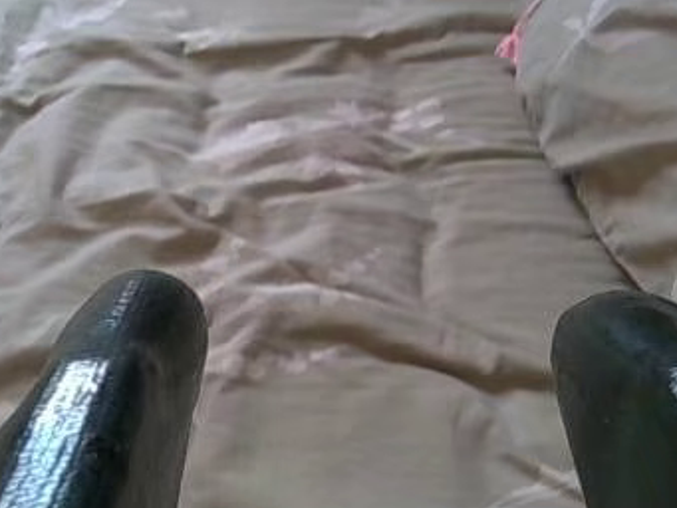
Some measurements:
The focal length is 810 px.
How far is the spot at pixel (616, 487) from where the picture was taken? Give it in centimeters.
8.7 centimeters

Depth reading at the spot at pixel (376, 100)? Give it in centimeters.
62.5 centimeters

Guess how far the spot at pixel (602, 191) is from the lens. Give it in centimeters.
48.8 centimeters

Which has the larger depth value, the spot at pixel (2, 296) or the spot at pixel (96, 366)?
the spot at pixel (2, 296)

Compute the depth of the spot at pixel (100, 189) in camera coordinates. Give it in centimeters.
52.7 centimeters

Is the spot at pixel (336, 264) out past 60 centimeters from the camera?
no

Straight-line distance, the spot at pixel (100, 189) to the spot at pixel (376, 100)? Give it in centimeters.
22.3 centimeters

